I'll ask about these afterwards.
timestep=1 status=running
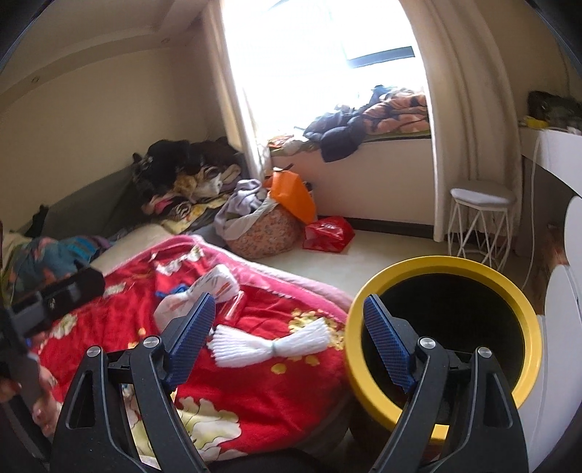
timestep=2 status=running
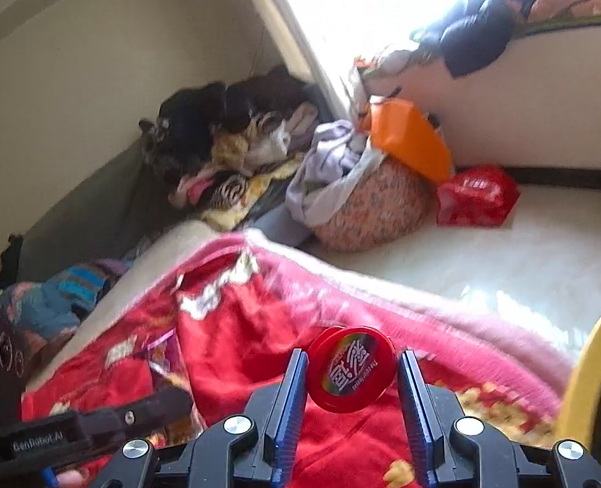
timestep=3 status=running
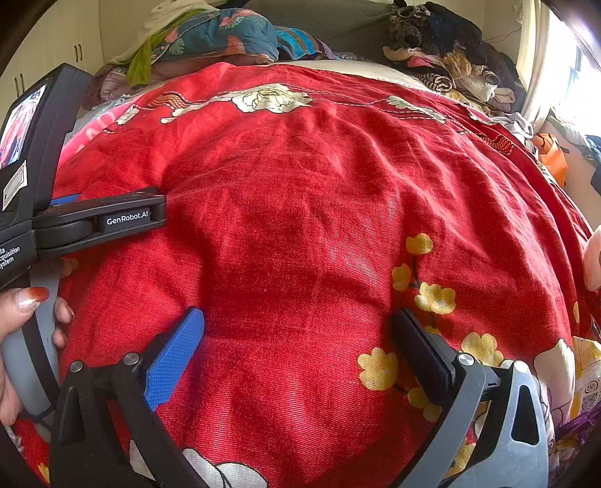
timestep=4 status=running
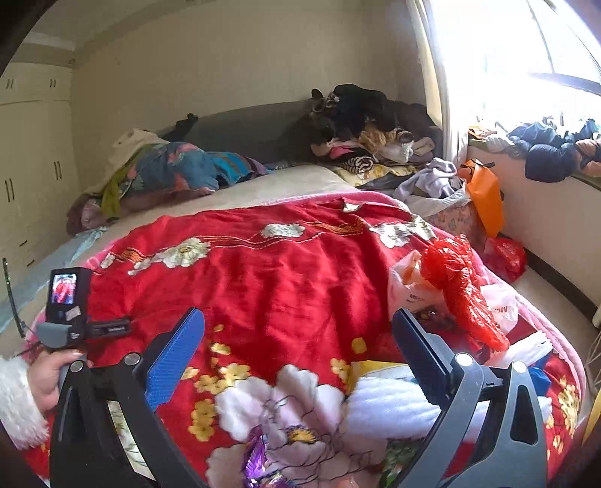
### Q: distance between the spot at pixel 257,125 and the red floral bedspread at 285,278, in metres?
~1.9 metres

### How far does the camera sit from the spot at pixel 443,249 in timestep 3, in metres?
~0.1 metres

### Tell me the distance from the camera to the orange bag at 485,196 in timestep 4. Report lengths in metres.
~1.0 metres

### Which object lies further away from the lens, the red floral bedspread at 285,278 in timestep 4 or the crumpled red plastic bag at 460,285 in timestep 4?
The red floral bedspread

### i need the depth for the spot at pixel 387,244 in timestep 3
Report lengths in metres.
~0.1 metres

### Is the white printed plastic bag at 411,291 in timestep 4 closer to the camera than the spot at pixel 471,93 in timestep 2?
Yep

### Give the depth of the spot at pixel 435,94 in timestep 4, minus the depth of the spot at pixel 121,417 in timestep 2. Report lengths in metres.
1.1 metres

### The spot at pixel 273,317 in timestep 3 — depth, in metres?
~0.1 metres

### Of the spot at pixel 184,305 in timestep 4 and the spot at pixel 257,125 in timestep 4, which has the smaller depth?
The spot at pixel 184,305 in timestep 4

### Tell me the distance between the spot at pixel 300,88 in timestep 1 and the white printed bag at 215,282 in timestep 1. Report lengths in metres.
~2.4 metres

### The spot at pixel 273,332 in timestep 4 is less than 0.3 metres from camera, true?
Yep

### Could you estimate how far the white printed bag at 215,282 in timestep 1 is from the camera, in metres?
~0.3 metres

